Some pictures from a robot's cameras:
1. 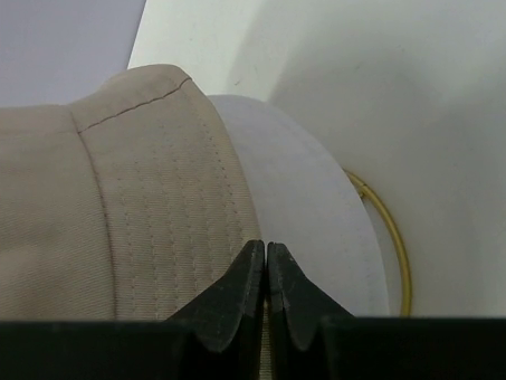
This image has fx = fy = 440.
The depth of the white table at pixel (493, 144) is 202 millimetres.
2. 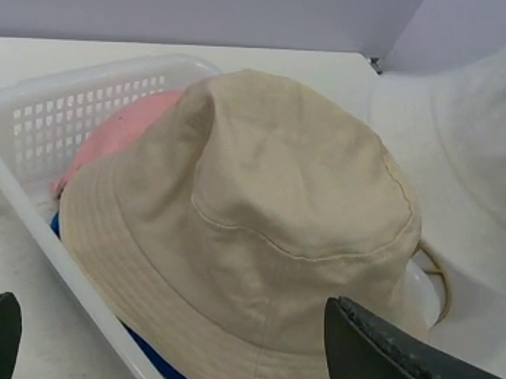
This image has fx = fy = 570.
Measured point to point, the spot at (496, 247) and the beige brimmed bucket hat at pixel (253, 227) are 270 millimetres apart.
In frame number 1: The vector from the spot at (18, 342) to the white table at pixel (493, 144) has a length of 216 millimetres.
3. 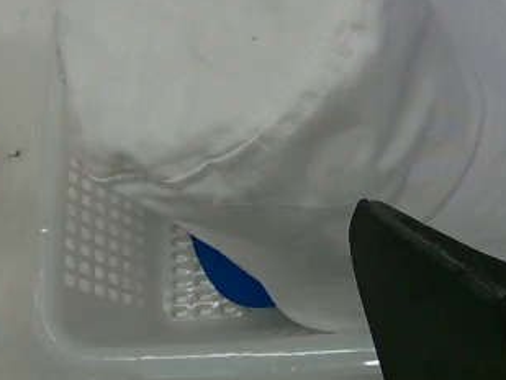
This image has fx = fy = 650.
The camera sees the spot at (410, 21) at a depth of 230 millimetres.
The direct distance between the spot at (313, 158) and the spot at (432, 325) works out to 119 millimetres.
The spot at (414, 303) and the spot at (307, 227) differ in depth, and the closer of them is the spot at (414, 303).
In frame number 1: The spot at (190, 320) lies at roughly 82 millimetres from the camera.
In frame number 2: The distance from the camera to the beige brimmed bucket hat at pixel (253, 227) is 299 millimetres.
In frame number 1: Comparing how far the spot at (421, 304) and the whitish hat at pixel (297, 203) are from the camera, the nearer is the whitish hat at pixel (297, 203).
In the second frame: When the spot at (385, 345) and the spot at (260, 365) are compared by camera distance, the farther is the spot at (260, 365).
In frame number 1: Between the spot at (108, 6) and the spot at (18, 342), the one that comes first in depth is the spot at (18, 342).
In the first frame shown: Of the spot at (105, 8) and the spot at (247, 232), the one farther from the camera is the spot at (105, 8).
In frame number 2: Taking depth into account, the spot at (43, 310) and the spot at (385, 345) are 391 millimetres apart.
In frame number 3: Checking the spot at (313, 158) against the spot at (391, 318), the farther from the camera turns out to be the spot at (313, 158).
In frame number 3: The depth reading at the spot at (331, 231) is 254 millimetres.
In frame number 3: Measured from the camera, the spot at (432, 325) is 111 millimetres away.
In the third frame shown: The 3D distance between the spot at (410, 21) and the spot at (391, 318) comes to 134 millimetres.
